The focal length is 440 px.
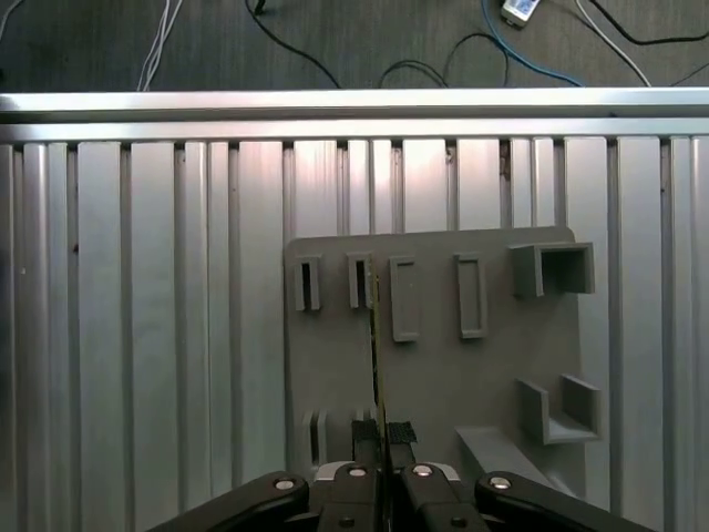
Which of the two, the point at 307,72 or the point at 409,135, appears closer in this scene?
the point at 409,135

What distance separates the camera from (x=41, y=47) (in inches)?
45.83

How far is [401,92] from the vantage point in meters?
0.32

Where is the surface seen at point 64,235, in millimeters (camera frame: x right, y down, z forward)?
(-212, -27, 320)

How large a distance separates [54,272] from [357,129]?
0.803 ft

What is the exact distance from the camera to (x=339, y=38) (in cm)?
114.9

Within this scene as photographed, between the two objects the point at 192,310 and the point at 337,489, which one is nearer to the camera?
the point at 337,489

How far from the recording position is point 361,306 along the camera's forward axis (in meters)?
0.30

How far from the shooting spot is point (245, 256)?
319 millimetres

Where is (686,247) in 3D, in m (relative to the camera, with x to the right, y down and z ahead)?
(0.246, -0.018, 0.320)

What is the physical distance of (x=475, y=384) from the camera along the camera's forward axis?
0.31m

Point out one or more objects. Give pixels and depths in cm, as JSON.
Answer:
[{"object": "grey fixture", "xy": [444, 376], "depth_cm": 31.1}]

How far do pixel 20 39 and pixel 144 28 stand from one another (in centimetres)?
33.6

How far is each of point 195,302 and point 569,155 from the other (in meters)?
0.29

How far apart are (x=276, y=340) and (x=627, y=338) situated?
0.26 metres

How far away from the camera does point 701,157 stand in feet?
1.05

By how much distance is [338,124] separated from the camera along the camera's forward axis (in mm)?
320

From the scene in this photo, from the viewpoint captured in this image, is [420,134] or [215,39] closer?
[420,134]
